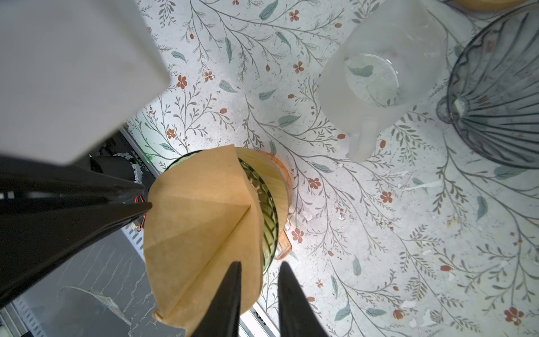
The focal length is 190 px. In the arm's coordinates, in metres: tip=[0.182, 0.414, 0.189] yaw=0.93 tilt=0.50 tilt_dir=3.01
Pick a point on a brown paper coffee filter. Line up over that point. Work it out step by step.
Brown paper coffee filter: at (198, 218)
Going straight down, the gripper lands at: (269, 247)
Offset right in the image ≈ -0.055 m
Offset up in the image ≈ 0.012 m
Image right, in the arm's axes = (cos(yaw), sin(yaw)) = (cos(0.93), sin(0.93)) = (0.598, 0.802)
Image up, in the arm's axes = (-sin(yaw), cos(yaw)) = (-0.802, 0.598)
Move = offset right * image right + offset up * image up = -0.055 * (0.598, 0.802) + 0.012 * (-0.802, 0.598) = (-0.043, -0.037) m
Target = tip + move = (0.182, 0.414) + (-0.043, -0.037) = (0.139, 0.377) m
Distance to move = sqrt((-0.043)^2 + (-0.037)^2) = 0.057 m
Lined up already (within 0.02 m)? 0.057 >= 0.02, so no
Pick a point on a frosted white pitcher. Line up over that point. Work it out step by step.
Frosted white pitcher: at (376, 81)
Going straight down, the gripper lands at: (269, 247)
Offset right in the image ≈ 0.105 m
Offset up in the image ≈ 0.141 m
Image right, in the arm's axes = (cos(yaw), sin(yaw)) = (cos(0.93), sin(0.93)) = (0.598, 0.802)
Image up, in the arm's axes = (-sin(yaw), cos(yaw)) = (-0.802, 0.598)
Move = offset right * image right + offset up * image up = 0.105 * (0.598, 0.802) + 0.141 * (-0.802, 0.598) = (-0.050, 0.169) m
Target = tip + move = (0.182, 0.414) + (-0.050, 0.169) = (0.132, 0.583) m
Distance to move = sqrt((-0.050)^2 + 0.169^2) = 0.176 m
Lined up already (within 0.02 m)? 0.176 >= 0.02, so no
